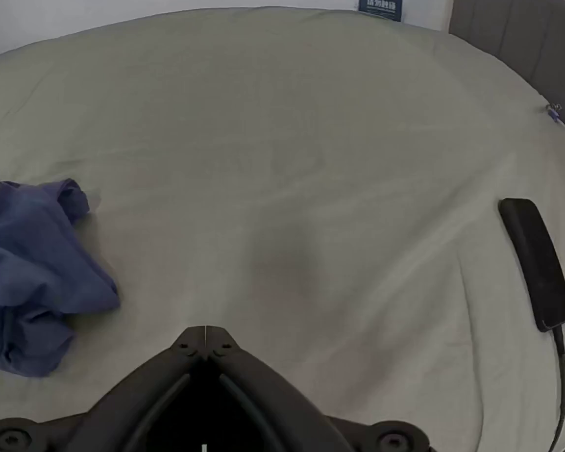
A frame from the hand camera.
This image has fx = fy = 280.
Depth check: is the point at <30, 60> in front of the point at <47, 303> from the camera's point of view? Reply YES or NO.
NO
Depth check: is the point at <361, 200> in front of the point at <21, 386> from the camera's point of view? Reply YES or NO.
NO
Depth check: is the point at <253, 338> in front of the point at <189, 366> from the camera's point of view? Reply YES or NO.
NO
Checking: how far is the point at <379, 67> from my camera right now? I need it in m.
~0.418 m
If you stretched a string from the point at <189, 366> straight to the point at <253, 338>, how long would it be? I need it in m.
~0.097 m
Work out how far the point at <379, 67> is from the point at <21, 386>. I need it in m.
~0.602 m
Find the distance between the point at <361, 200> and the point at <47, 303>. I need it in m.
~0.248 m
